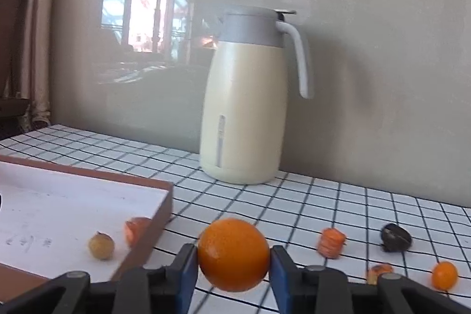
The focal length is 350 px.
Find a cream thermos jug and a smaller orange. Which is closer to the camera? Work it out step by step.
Cream thermos jug: at (246, 87), depth: about 50.7 cm
Smaller orange: at (444, 273), depth: about 31.1 cm
Comparison: 31.1 < 50.7
Closer to the camera: smaller orange
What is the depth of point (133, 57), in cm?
71.5
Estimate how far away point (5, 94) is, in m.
0.75
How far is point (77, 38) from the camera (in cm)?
75.1
